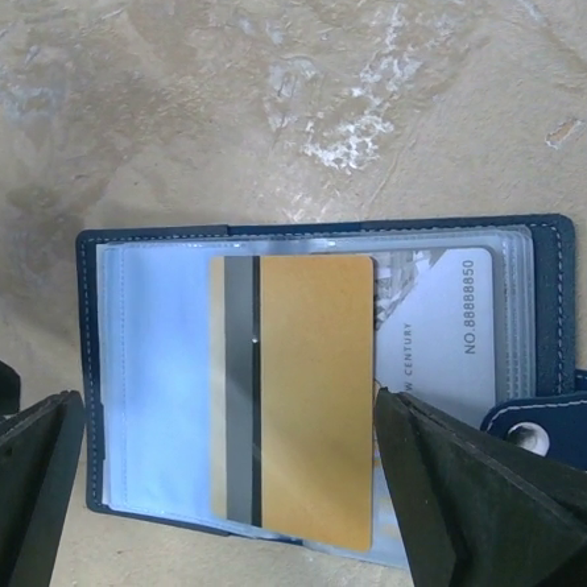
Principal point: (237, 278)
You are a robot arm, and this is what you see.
**Question:** Give the position of the gold card in the camera frame (x right, y down, z forward), in centimetres.
**Answer:** (1.6, 0.7, 17.4)

